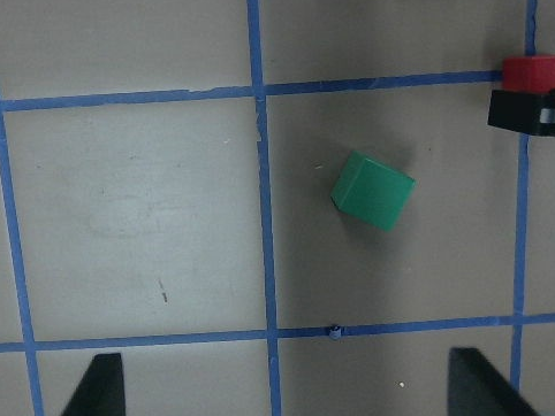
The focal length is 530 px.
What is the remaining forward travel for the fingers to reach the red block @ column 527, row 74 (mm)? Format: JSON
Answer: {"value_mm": 287}
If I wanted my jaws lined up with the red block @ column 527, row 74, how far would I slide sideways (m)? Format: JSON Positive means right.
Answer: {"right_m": 0.218}
